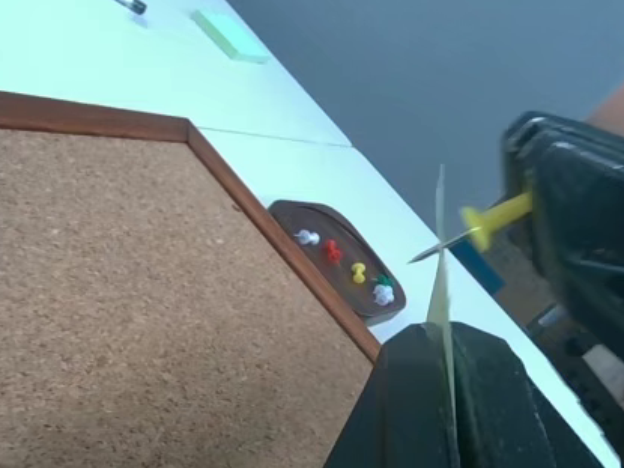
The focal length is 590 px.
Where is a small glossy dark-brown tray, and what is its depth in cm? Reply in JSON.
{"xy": [295, 215], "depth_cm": 34.6}
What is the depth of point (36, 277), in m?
0.173
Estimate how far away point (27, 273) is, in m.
0.171
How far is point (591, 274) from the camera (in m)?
0.095
